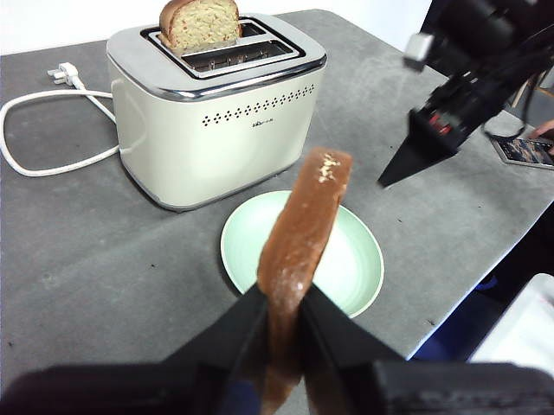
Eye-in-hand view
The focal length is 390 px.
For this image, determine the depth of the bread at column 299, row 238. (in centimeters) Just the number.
11.1
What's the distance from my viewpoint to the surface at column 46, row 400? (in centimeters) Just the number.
5.2
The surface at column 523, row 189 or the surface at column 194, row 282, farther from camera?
surface at column 523, row 189
